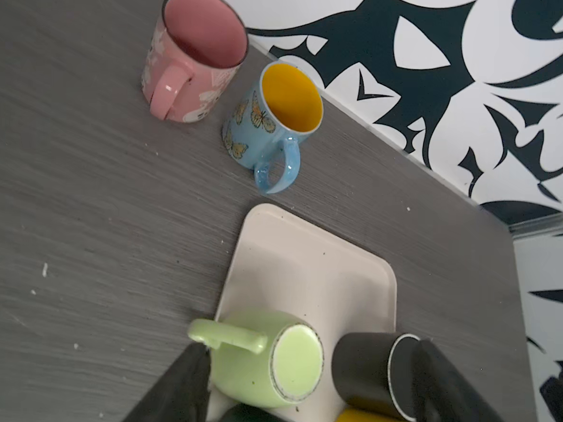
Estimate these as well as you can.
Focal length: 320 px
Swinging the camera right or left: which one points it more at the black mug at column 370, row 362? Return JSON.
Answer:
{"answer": "right"}
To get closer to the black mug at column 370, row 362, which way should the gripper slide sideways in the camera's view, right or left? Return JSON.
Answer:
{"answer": "right"}
